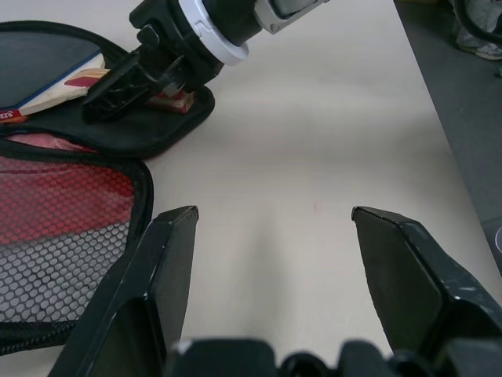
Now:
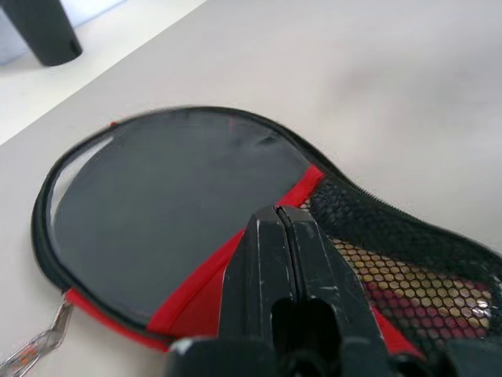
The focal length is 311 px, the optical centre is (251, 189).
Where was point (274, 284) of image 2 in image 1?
on the gripper
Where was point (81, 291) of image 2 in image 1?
out of view
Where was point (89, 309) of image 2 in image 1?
out of view
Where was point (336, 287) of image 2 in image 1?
on the gripper
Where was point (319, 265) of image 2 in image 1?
on the gripper
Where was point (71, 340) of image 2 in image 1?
out of view
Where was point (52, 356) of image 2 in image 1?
out of view
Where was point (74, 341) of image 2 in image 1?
out of view
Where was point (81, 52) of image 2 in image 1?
out of view
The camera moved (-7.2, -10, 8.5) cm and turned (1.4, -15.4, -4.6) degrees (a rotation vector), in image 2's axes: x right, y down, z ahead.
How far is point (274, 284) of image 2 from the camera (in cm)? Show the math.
Match in image 1: it moves with the camera, so can't triangulate
Depth ≈ 6.0 cm
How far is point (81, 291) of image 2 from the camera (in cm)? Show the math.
Match in image 1: out of view, so can't triangulate
Depth ≈ 15.1 cm
